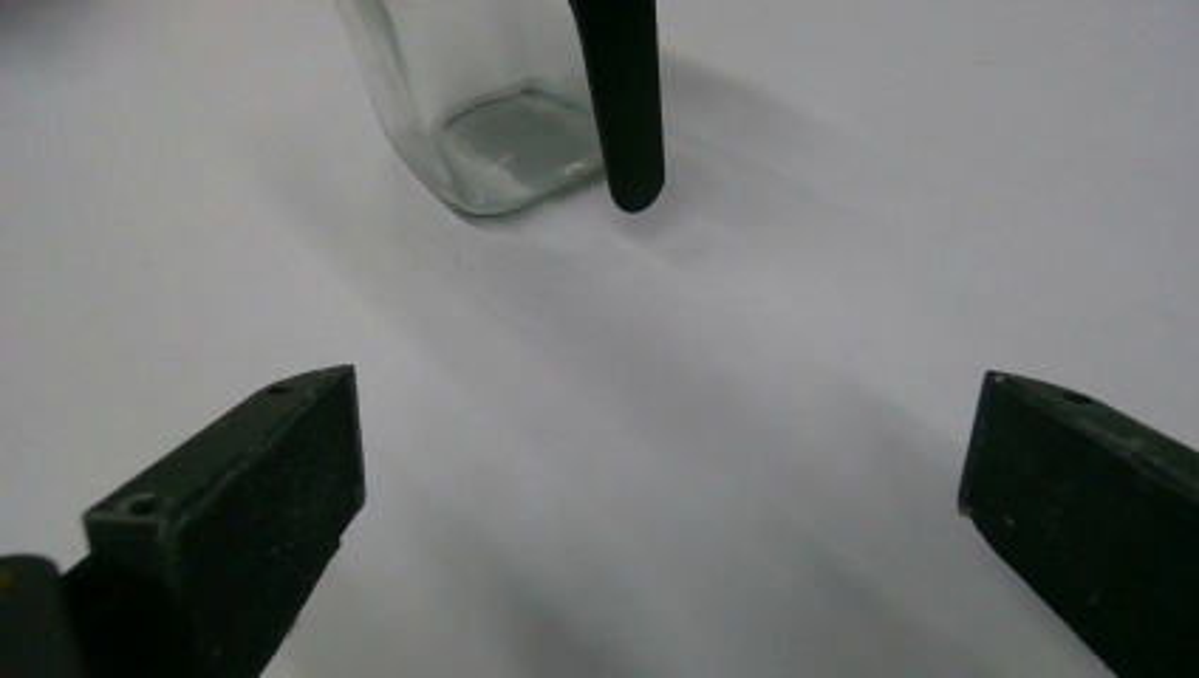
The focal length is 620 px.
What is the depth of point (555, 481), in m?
0.133
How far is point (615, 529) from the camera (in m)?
0.126
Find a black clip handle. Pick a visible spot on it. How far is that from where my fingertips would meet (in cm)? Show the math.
Where the fingertips would meet: at (647, 374), depth ≈ 11.2 cm
Black clip handle: at (623, 97), depth ≈ 13.7 cm
Forward = object depth − fingertip depth = 13.7 − 11.2 = 2.5 cm
Right of the fingertips ≈ -0.3 cm
Down from the fingertips ≈ -6.0 cm
Distance = √(forward² + right² + down²) = √(2.5² + (-0.3)² + (-6.0)²) = 6.5 cm
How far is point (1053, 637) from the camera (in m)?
0.109
